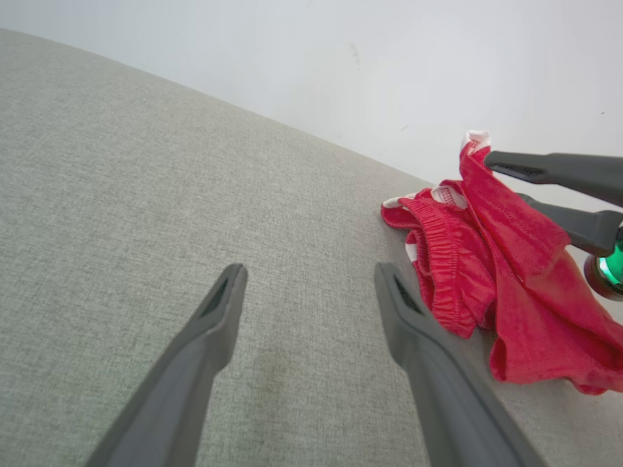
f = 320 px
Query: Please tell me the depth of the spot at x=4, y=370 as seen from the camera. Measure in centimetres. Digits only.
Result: 10.8
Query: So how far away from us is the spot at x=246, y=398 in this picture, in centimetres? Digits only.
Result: 13.4
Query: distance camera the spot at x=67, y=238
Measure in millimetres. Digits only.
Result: 149
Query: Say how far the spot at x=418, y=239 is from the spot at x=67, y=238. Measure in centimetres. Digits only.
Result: 21.1
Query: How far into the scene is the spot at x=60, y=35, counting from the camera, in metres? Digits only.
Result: 0.505
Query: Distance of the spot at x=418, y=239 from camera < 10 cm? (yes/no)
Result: no
